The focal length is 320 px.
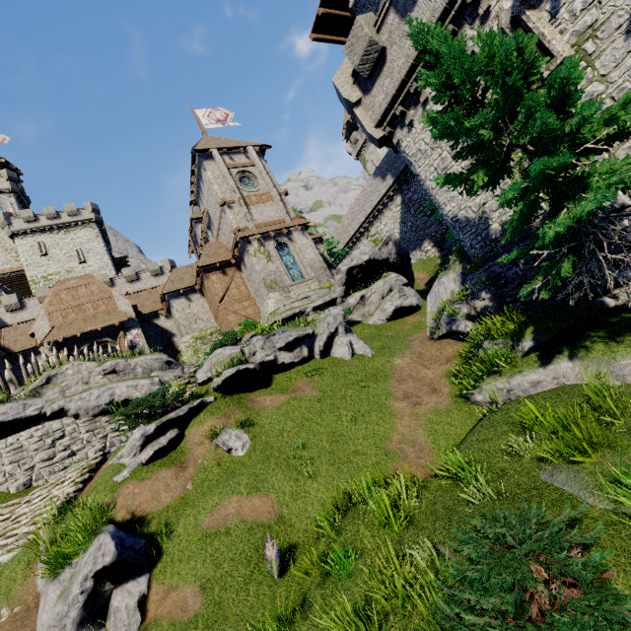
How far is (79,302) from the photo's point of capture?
2462 cm

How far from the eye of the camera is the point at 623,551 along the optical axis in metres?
3.82

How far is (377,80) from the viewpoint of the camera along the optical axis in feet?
45.6

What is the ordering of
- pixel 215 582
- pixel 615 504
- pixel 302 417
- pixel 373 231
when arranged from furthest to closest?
pixel 373 231 → pixel 302 417 → pixel 215 582 → pixel 615 504

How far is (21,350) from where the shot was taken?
79.2ft

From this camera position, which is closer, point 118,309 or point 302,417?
point 302,417

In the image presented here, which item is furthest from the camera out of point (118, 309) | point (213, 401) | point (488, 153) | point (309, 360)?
point (118, 309)

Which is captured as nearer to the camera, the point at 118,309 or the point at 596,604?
the point at 596,604

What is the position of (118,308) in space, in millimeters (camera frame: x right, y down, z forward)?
(-15888, -597, 25484)

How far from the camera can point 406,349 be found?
14445mm

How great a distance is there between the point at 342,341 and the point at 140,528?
1001cm

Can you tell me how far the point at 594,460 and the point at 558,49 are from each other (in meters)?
11.0

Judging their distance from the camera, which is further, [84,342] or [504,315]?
[84,342]

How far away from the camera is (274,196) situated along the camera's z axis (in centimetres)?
2762

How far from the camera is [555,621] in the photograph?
3160 millimetres

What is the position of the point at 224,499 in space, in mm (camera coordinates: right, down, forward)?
(-2482, 5004, 8586)

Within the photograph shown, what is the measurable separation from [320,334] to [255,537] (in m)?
8.86

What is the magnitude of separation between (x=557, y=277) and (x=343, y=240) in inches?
1350

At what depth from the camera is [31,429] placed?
14.5 metres

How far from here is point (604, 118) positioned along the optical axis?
680 centimetres

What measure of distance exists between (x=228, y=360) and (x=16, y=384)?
44.2 feet

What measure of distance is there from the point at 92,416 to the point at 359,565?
1520cm

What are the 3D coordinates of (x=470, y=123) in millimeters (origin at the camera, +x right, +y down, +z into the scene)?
(3599, -4445, 7312)
